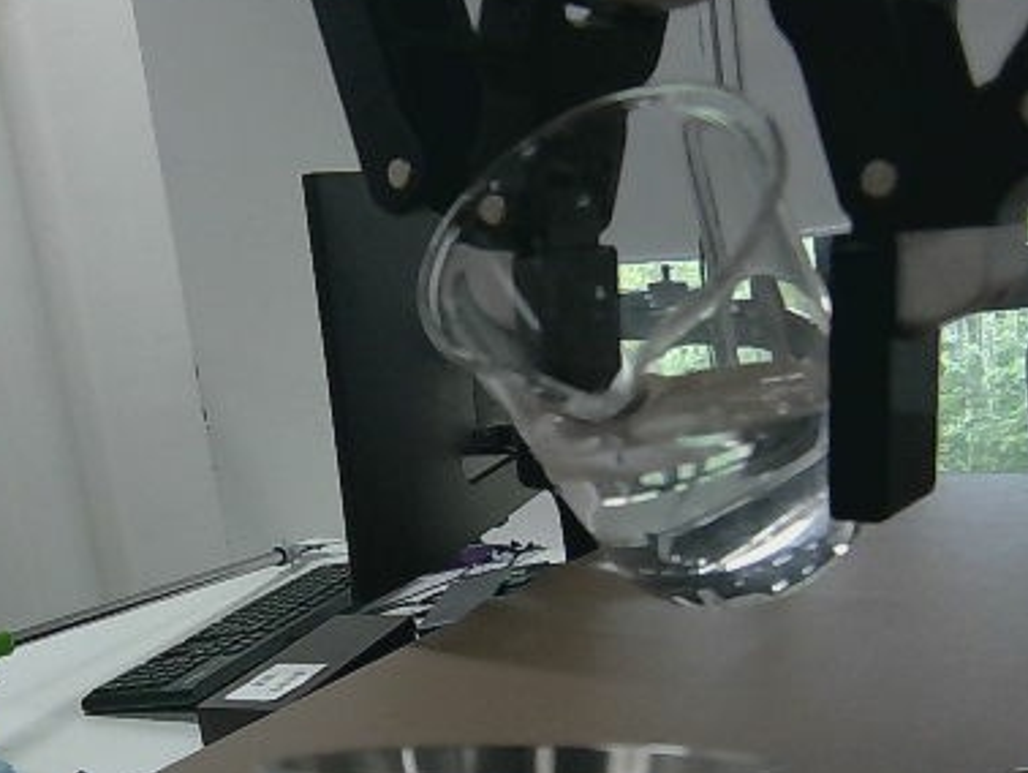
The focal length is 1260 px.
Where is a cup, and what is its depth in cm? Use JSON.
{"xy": [621, 278], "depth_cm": 17.7}
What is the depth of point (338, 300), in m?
0.903
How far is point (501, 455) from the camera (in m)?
1.165
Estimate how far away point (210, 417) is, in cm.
240.5
